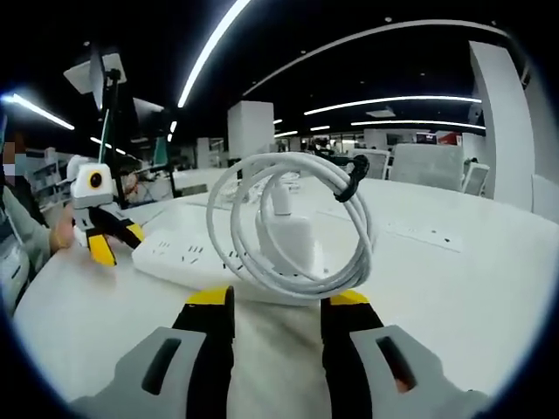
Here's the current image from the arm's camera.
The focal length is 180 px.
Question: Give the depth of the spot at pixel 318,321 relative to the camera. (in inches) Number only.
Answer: 4.3

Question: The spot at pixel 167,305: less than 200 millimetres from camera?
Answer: Yes.

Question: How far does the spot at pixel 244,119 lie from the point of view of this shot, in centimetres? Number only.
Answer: 414.9

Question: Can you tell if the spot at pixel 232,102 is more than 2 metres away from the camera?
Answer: Yes.

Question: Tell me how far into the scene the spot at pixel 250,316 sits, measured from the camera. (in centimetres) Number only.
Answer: 11.9

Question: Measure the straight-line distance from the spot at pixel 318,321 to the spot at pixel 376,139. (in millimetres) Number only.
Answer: 5227

